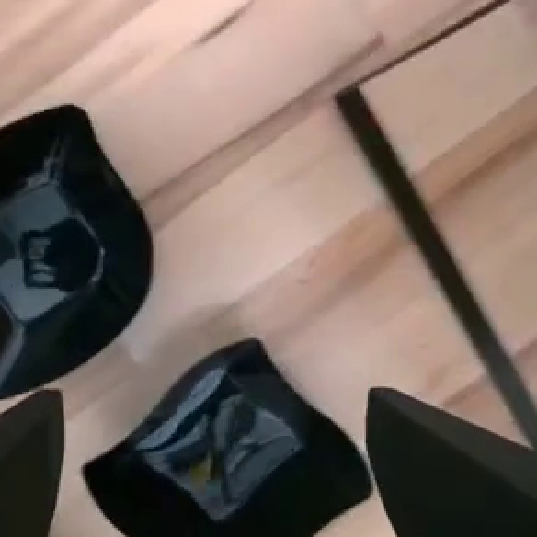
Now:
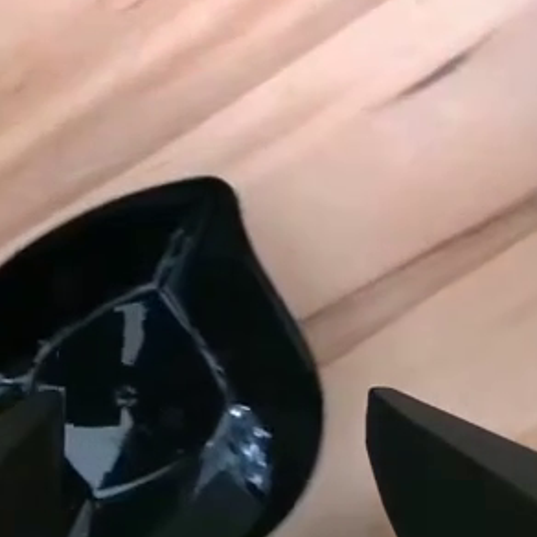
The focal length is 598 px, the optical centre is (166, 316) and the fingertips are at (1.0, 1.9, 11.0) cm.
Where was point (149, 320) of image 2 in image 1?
[47, 200]
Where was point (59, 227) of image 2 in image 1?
out of view
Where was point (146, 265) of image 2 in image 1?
[38, 163]
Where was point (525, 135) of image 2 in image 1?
[280, 65]
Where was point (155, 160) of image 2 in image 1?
[38, 94]
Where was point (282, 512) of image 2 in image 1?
[132, 314]
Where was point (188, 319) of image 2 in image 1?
[70, 198]
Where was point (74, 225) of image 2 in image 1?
out of view
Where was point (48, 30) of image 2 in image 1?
out of view
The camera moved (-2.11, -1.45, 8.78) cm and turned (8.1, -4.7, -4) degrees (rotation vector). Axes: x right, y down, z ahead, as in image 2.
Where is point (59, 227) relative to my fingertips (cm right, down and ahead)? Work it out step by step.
In image 1: out of view, so can't triangulate
Depth by eye ≈ 13.6 cm
Right of the camera = (x - centre x) · depth / focal length = (59 - 166) · 13.6 / 598 = -2.4 cm
Down from the camera = (y - centre y) · depth / focal length = (227 - 316) · 13.6 / 598 = -2.0 cm
From the fingertips = (right, down, depth) - fingertips = (-2.4, -2.0, 13.6) - (1.0, 1.9, 11.0) = (-3.4, -3.9, 2.6) cm
Would closing now pinch that exact spot? no
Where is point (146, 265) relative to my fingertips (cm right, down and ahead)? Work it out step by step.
In image 1: (38, 163)
Lens distortion: small
Corrected for the turn = (38, 163) rotated by (-8.1, 4.7, 4) degrees = (99, 245)
Parallax in x = 99 - 146 = -47 px
Pixels from centre = 99 - 166 = -67 px
Depth = (focal length · move right - pixels from centre · move ahead) / parallax = (598 · (-2.11) - (-67) · 8.78) / (-47) = (-1261.78 - (-588.26)) / (-47) = -673.52 / (-47) = 14.3 cm
Right of the camera = (x - centre x) · depth / focal length = (146 - 166) · 14.3 / 598 = -0.5 cm
Down from the camera = (y - centre y) · depth / focal length = (265 - 316) · 14.3 / 598 = -1.2 cm
From the fingertips = (right, down, depth) - fingertips = (-0.5, -1.2, 14.3) - (1.0, 1.9, 11.0) = (-1.5, -3.1, 3.3) cm
Would closing now pinch that exact spot? no
